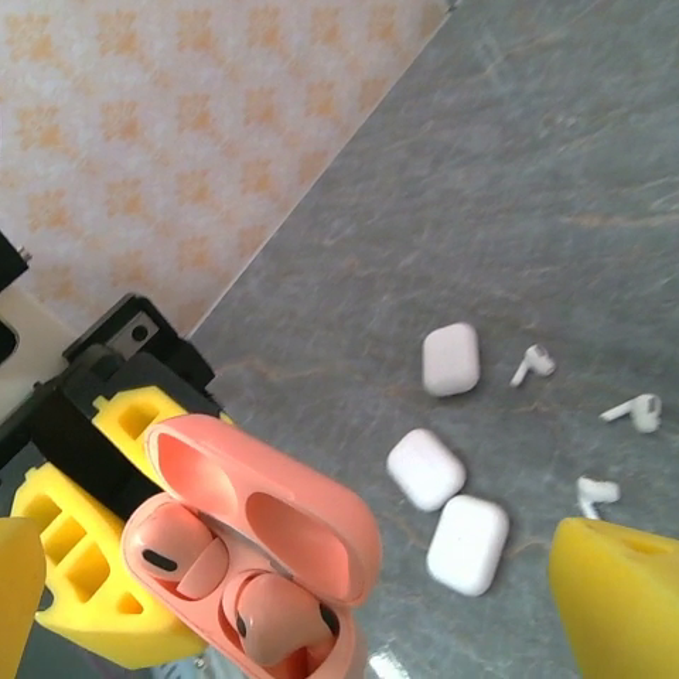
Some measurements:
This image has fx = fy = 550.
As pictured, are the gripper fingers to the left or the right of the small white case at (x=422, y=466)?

left

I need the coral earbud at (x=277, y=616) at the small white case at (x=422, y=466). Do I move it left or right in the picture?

right

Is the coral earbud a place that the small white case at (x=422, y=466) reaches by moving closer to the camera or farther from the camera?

closer

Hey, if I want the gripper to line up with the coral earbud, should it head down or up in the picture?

down

